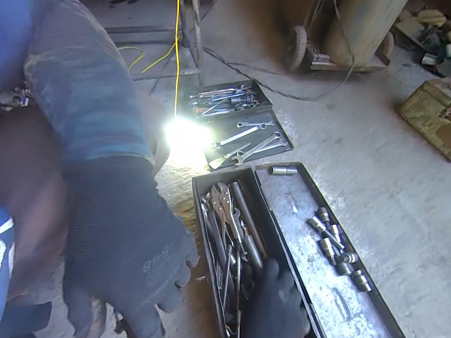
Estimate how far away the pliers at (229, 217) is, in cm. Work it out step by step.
Edge pixels: (219, 182), (243, 253)
True size parallel to the image plane ≈ 18.8 cm
Apparent size = √((243 − 219)² + (253 − 182)²) = 75 px
Focal length ≈ 200 px
Distance = focal length × true size ÷ apparent size = 200 × 18.8 ÷ 75 = 50.1 cm
